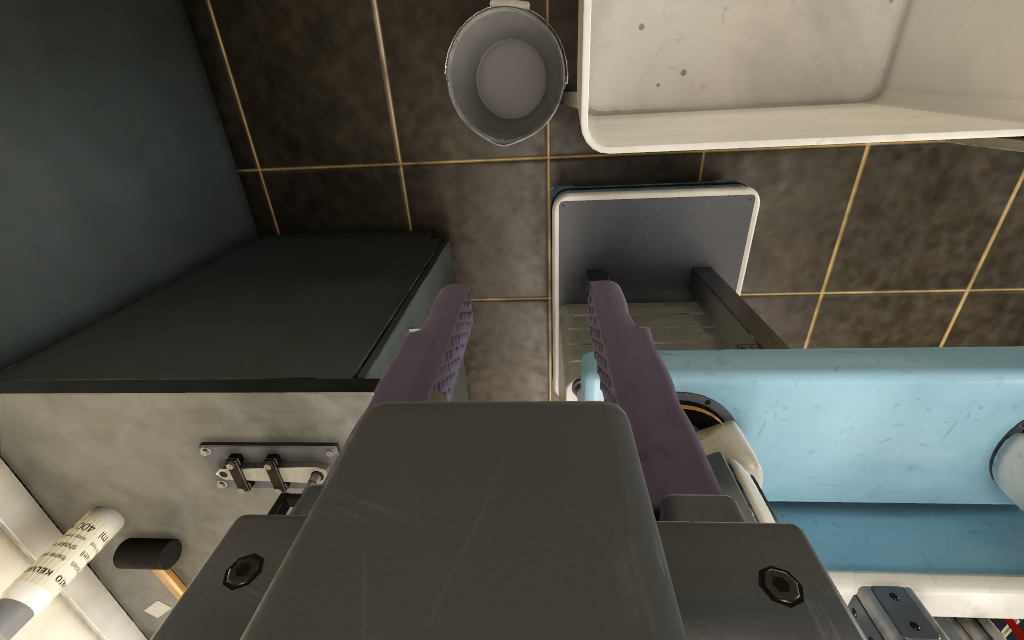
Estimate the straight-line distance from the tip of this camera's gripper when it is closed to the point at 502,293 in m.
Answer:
1.40

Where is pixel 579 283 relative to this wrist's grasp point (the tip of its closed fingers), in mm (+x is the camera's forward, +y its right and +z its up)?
(1125, 195, 102)

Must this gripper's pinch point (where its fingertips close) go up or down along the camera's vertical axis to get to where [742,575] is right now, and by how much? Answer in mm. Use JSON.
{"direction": "down", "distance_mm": 38}

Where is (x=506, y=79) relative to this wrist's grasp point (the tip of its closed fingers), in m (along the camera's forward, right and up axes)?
(1.078, -0.023, 0.684)

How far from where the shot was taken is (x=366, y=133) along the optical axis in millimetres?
1339

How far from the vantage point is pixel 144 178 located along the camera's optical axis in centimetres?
108.1

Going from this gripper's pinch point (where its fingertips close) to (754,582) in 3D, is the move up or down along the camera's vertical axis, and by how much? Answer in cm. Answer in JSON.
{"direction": "down", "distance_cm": 3.8}

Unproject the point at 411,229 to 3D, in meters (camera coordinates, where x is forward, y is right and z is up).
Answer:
(1.474, -0.342, 0.308)

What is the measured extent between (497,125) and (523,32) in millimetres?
229

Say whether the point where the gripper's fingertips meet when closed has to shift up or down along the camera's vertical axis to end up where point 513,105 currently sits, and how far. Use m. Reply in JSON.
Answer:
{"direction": "up", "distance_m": 0.624}

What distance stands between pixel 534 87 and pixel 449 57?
331mm

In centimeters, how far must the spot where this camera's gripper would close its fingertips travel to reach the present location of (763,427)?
35.9

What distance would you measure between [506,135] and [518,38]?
0.31 m

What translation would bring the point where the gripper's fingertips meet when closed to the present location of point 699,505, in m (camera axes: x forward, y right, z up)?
(-0.097, 0.024, -0.038)

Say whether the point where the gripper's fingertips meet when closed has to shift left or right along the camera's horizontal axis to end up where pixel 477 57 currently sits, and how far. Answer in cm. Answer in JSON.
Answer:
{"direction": "left", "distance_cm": 10.1}

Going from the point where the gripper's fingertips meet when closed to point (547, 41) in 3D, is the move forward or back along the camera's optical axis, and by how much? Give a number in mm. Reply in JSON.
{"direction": "forward", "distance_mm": 864}

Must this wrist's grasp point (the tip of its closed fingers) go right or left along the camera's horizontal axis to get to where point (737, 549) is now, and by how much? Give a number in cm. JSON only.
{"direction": "right", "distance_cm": 2.2}

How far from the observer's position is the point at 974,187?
1.31 m

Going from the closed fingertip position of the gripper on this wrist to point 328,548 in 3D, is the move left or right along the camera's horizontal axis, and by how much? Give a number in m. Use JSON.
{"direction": "left", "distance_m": 0.022}

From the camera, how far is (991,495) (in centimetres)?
44.1
